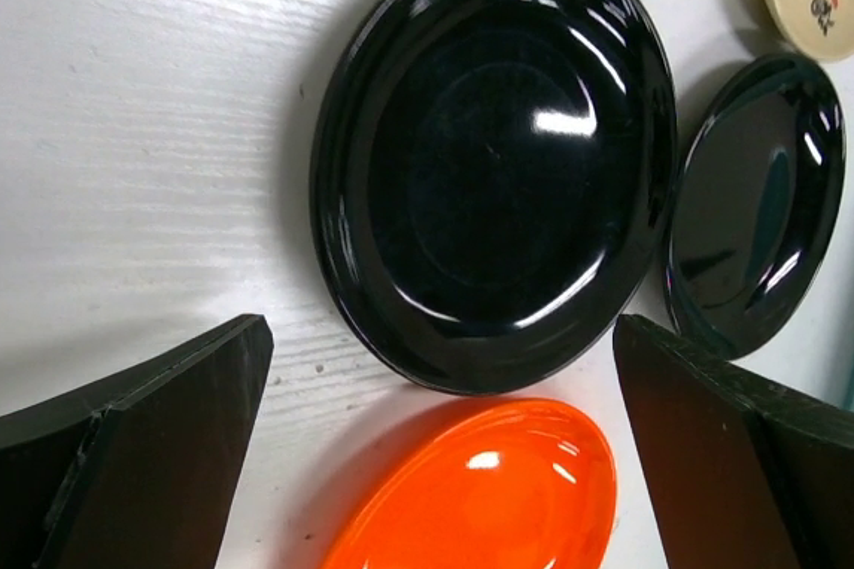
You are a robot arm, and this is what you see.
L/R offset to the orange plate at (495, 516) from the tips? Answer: Should be 2.0 centimetres right.
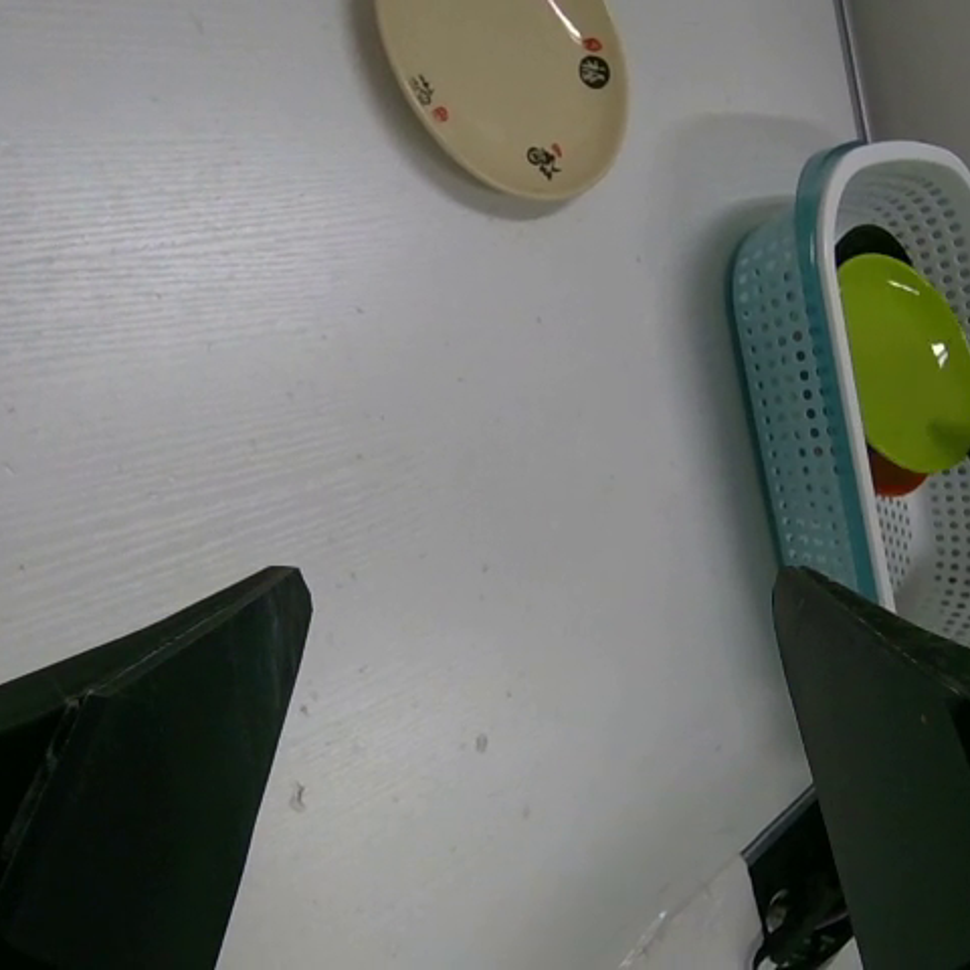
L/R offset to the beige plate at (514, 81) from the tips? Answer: Should be 2.0 centimetres left.
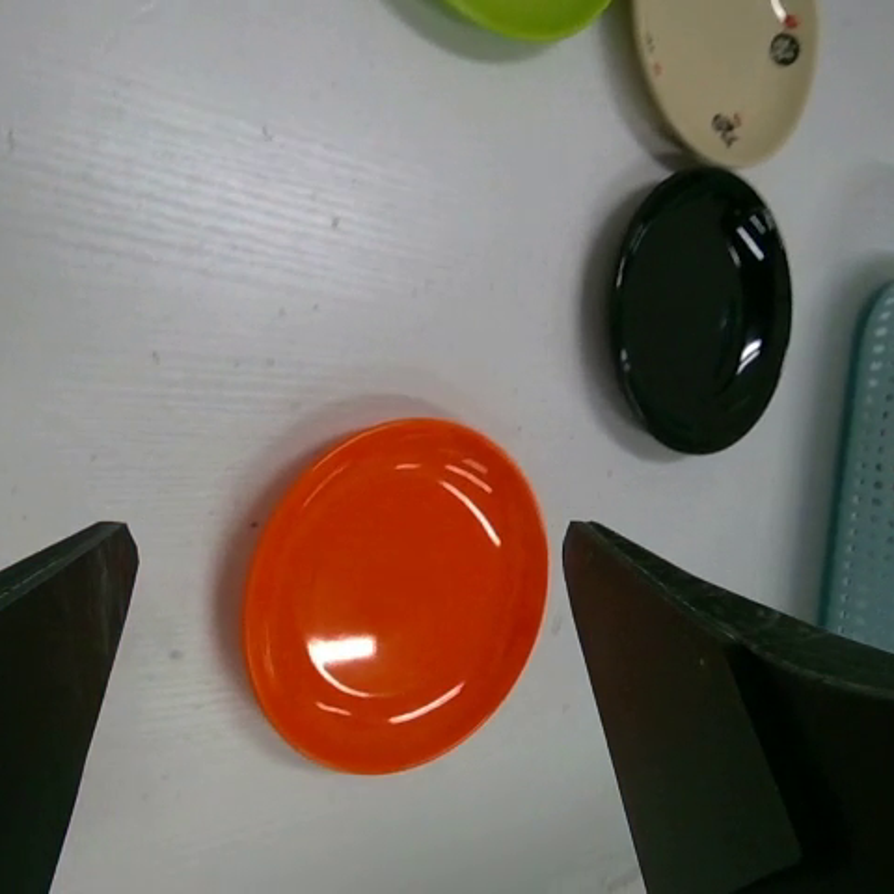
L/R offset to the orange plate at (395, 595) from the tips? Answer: Should be 1.5 centimetres right.
